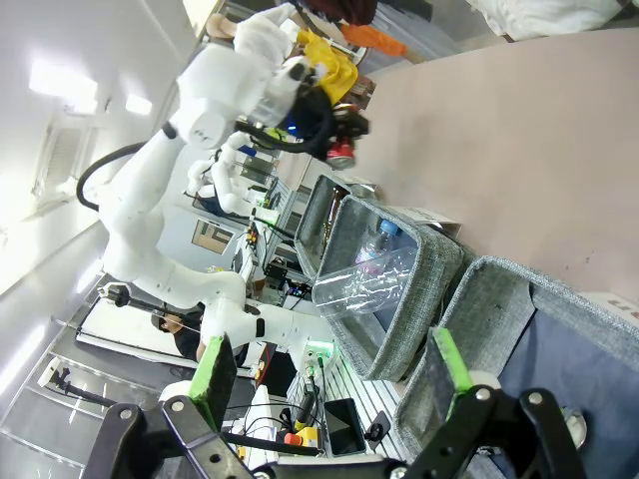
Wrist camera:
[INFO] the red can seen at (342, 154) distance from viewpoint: 0.609 m.
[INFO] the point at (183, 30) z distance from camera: 4.387 m.
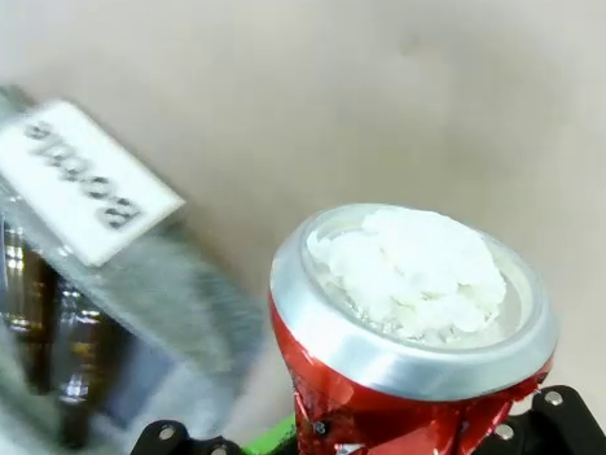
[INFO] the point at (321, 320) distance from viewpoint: 0.085 m.
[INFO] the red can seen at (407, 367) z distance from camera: 0.078 m.
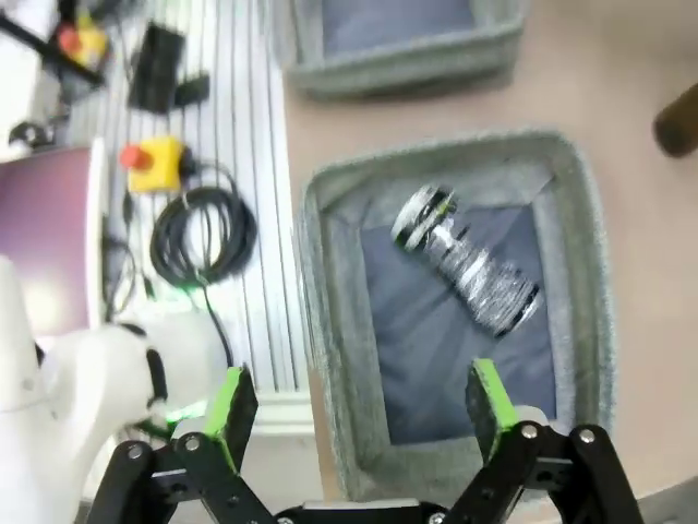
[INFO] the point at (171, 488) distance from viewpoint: 0.086 m.
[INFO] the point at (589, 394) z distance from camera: 0.285 m.
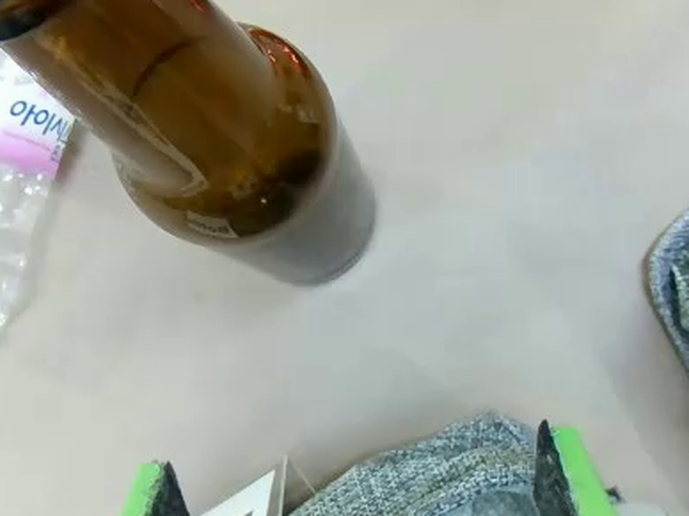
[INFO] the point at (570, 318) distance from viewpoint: 0.233 m.
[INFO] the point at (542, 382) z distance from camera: 0.231 m.
